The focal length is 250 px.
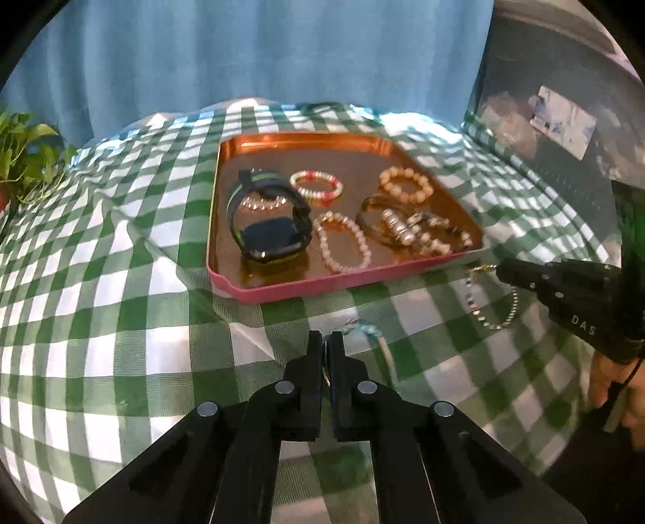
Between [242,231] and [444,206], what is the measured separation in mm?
221

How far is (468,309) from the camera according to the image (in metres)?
0.173

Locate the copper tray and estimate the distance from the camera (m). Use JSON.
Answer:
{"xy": [282, 288], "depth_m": 0.154}

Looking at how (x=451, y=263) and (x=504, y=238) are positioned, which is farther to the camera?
(x=504, y=238)

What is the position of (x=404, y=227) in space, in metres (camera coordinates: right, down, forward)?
(0.071, -0.040, 0.205)

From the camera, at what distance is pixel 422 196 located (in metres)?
0.253

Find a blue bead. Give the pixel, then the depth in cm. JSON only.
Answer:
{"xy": [373, 333], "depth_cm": 15.4}

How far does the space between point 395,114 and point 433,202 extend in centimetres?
33.1

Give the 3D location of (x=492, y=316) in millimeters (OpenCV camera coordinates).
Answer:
(142, 36, 171)

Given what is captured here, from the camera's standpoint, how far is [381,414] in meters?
0.066

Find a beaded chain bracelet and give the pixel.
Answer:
[494,300]

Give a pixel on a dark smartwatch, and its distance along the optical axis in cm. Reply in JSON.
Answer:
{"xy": [270, 236], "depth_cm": 17.7}

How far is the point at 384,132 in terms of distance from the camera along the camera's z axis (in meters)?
0.398

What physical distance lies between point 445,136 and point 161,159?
1.936ft

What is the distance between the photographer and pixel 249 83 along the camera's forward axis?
39.4cm

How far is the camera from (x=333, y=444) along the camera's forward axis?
0.109 meters

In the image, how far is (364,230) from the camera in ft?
0.717

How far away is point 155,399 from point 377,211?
0.242 meters

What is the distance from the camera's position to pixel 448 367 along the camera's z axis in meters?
0.143

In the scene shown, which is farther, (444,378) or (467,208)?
(467,208)

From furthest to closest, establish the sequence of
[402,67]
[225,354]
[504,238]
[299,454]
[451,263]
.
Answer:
[402,67], [504,238], [451,263], [225,354], [299,454]
